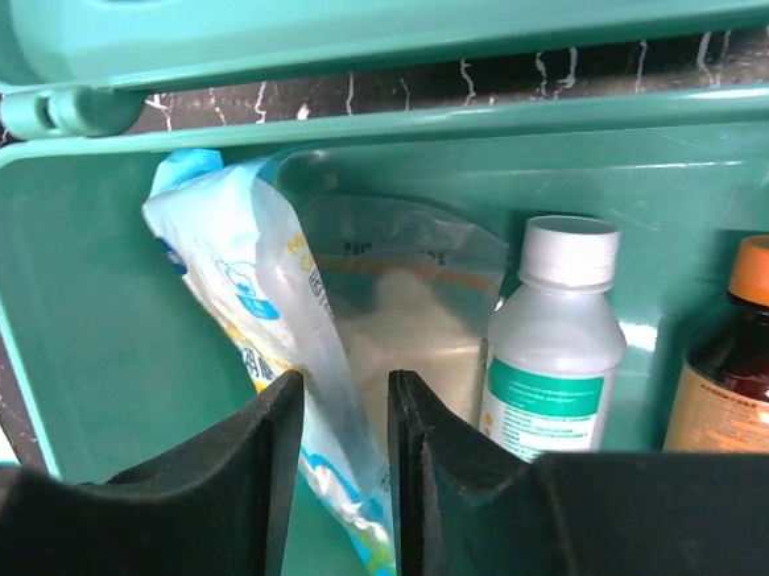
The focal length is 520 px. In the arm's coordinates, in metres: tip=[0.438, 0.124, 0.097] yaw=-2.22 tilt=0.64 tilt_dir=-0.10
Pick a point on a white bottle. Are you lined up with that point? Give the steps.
White bottle: at (558, 345)
Going straight down, the gripper lands at: (344, 379)
Error right in the picture ≈ 0.057 m
Error up in the picture ≈ 0.006 m
Picture right, in the arm's axes = (cos(yaw), sin(yaw)) = (cos(-2.22), sin(-2.22)) = (-0.605, -0.797)
Picture up, in the arm's axes = (-sin(yaw), cos(yaw)) = (0.797, -0.605)
Move = error right × picture right + error up × picture up = 0.057 × (-0.605, -0.797) + 0.006 × (0.797, -0.605) = (-0.030, -0.049) m
New position = tip + move = (0.438, 0.124) + (-0.030, -0.049) = (0.408, 0.075) m
Distance to move = √((-0.030)² + (-0.049)²) = 0.057 m
Lined up (within 0.02 m)? 0.057 ≥ 0.02, so no
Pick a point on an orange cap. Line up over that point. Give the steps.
Orange cap: at (763, 273)
Going straight down, the gripper lands at: (344, 379)
Error right in the picture ≈ 0.109 m
Error up in the picture ≈ 0.031 m
Picture right, in the arm's axes = (cos(yaw), sin(yaw)) = (cos(-2.22), sin(-2.22)) = (-0.605, -0.797)
Picture up, in the arm's axes = (-sin(yaw), cos(yaw)) = (0.797, -0.605)
Move = error right × picture right + error up × picture up = 0.109 × (-0.605, -0.797) + 0.031 × (0.797, -0.605) = (-0.041, -0.106) m
New position = tip + move = (0.438, 0.124) + (-0.041, -0.106) = (0.397, 0.018) m
Distance to move = √((-0.041)² + (-0.106)²) = 0.114 m
Lined up to begin with (within 0.02 m)? 0.114 ≥ 0.02, so no
